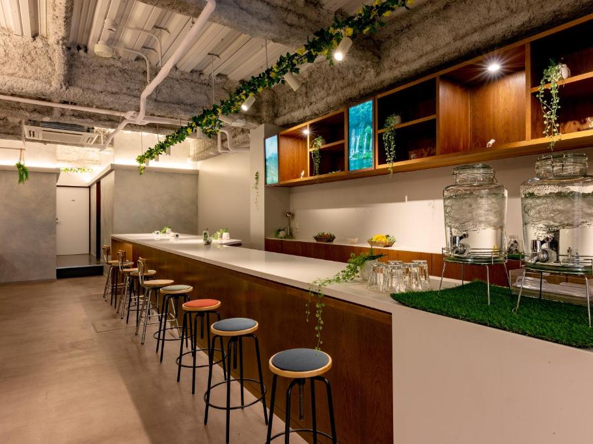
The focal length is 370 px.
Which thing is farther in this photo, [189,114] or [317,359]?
[189,114]

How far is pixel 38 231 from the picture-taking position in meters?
8.65

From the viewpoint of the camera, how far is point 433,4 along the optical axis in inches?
132

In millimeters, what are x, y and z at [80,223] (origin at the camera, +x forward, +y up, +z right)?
(12285, -44, -6941)

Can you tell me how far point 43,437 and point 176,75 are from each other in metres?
4.44

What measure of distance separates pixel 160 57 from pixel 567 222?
14.3 ft

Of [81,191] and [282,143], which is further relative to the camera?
[81,191]

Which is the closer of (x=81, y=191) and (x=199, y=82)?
(x=199, y=82)

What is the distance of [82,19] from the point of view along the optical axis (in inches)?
156

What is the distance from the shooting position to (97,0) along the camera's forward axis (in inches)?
142

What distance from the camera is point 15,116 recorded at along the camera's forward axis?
5.71m

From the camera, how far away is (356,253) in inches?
178

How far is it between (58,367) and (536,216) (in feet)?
13.0

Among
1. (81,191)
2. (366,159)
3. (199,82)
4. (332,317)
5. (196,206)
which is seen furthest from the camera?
(81,191)

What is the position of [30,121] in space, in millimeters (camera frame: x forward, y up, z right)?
(7239, 1904, -5019)

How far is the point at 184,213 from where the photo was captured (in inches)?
394

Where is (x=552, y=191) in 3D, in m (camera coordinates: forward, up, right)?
(1.18, 0.10, 0.83)

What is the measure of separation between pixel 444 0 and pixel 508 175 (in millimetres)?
1687

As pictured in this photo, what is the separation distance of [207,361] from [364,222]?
8.90 ft

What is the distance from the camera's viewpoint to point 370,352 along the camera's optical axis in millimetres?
1744

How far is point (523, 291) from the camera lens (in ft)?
5.12

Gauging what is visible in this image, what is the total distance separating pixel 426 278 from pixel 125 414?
88.4 inches

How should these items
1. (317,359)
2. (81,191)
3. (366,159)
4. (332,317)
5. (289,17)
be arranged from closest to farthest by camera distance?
(317,359) < (332,317) < (289,17) < (366,159) < (81,191)
